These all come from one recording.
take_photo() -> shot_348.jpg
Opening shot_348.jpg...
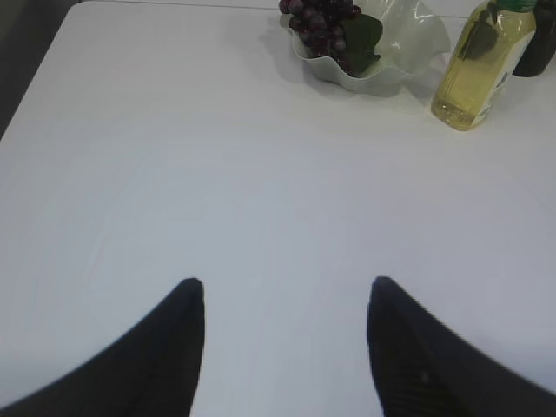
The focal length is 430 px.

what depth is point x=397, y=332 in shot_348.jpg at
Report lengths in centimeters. Around 9 centimeters
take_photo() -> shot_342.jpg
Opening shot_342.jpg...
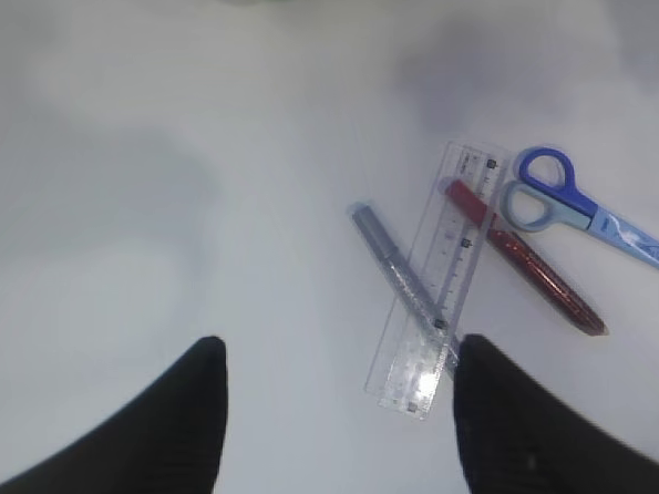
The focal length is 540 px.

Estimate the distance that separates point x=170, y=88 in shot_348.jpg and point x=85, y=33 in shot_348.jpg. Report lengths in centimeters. Around 17 centimeters
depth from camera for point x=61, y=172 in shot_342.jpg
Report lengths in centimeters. Around 31 centimeters
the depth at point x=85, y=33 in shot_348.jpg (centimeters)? Around 60 centimeters
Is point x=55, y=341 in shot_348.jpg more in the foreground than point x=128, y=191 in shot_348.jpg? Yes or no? Yes
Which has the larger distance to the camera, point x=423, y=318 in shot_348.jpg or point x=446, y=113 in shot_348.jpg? Point x=446, y=113 in shot_348.jpg
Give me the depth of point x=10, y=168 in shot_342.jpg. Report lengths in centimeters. Around 31 centimeters
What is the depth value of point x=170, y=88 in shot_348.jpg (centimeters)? Around 54 centimeters
